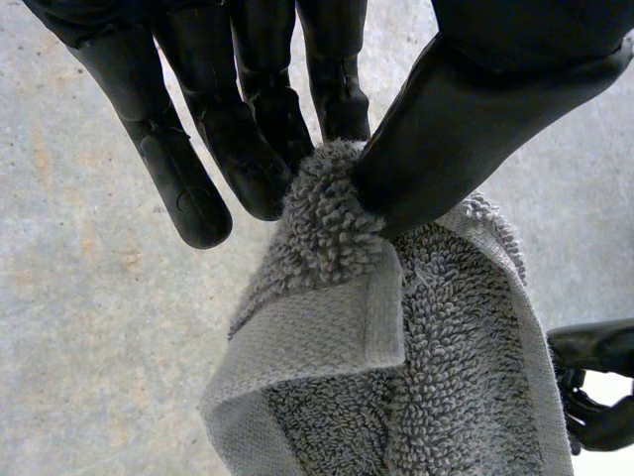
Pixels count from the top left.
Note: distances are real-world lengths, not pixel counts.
Tell me the distance between point (130, 314) and point (91, 141).
=> 295 millimetres
Need the closer of point (10, 322) and point (611, 247) to the camera.
=> point (10, 322)
Where along the depth axis is point (130, 314), counting from the camera?
=> 616 millimetres
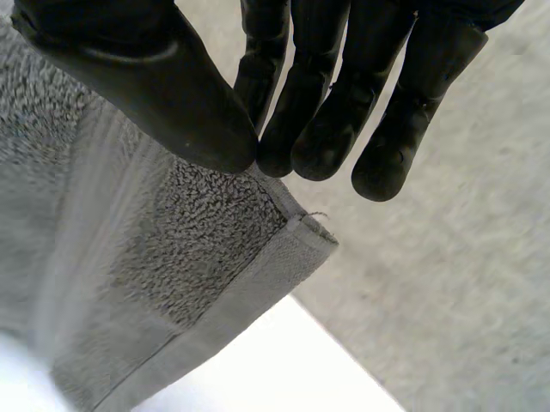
Tell me the distance between point (391, 233) and the speckled grey floor near (447, 284).
=> 124 millimetres
Need the closer of point (544, 119) and the speckled grey floor near (447, 284) to the camera.
=> point (544, 119)
Where along the depth axis is point (399, 384), counting from the camera?
=> 622 millimetres
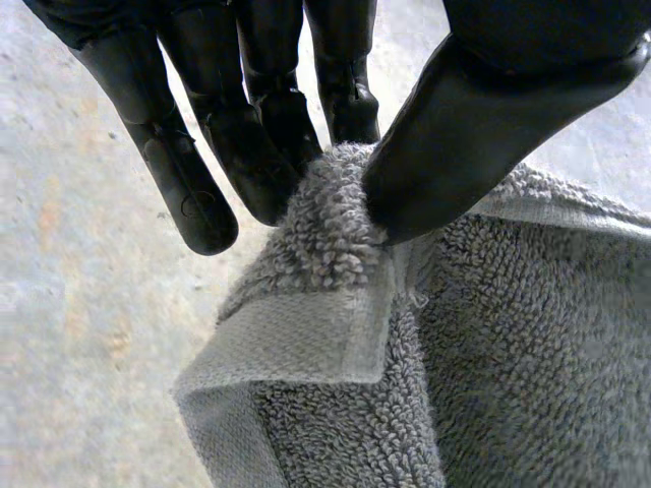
Tell me the distance between point (636, 144) and point (168, 304).
=> 1323 millimetres
Need the closer of point (636, 144) and point (86, 313) to the camera.
=> point (86, 313)
Where along the depth axis is point (168, 304), counting from the camera?
=> 621 millimetres
